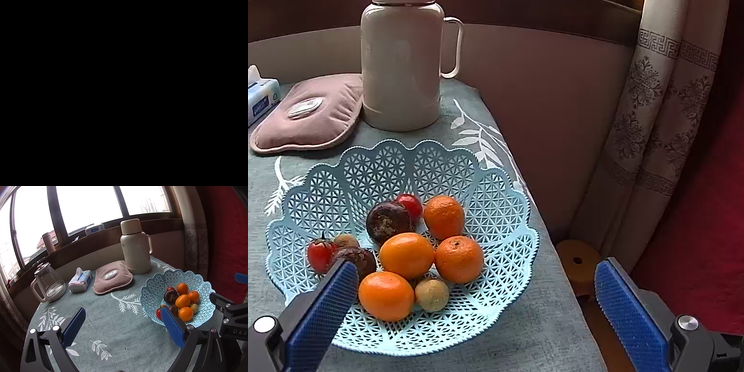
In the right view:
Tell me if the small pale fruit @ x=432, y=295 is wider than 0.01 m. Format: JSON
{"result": true}
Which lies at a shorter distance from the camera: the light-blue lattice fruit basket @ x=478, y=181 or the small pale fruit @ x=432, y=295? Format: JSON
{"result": "small pale fruit"}
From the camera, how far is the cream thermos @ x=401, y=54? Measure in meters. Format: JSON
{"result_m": 0.364}
